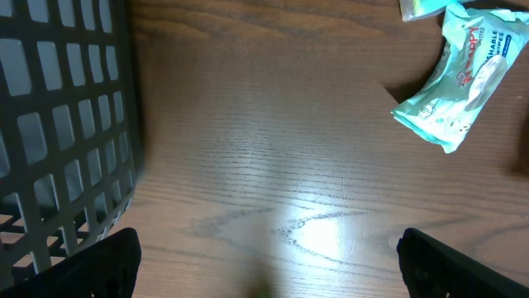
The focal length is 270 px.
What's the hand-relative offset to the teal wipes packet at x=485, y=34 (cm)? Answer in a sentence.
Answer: You'd move 16.3 cm to the right, 6.2 cm up and 14.4 cm forward.
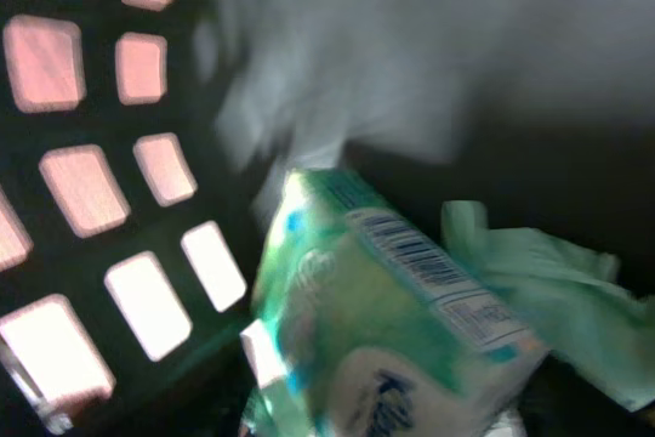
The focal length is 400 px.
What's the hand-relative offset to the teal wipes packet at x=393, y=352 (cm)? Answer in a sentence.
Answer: You'd move 0.4 cm to the right, 1.8 cm up and 1.6 cm back.
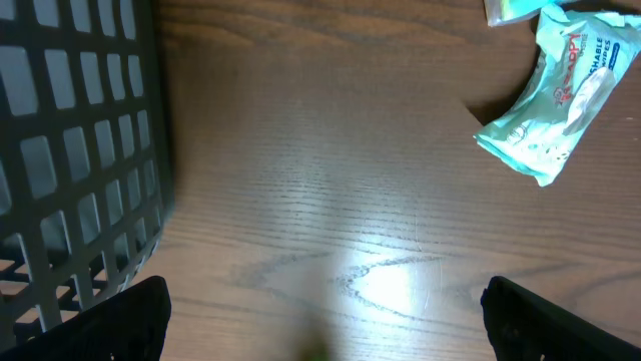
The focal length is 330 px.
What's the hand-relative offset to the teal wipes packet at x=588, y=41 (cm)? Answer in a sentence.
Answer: You'd move 16.3 cm to the right, 6.2 cm up and 14.4 cm forward.
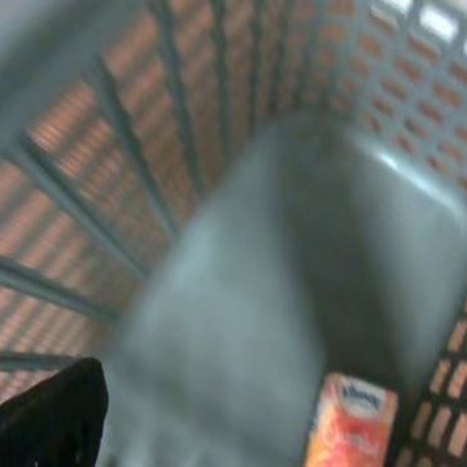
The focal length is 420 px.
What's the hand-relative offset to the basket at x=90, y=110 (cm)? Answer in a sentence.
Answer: You'd move 7.4 cm to the left, 4.5 cm up and 8.8 cm forward.
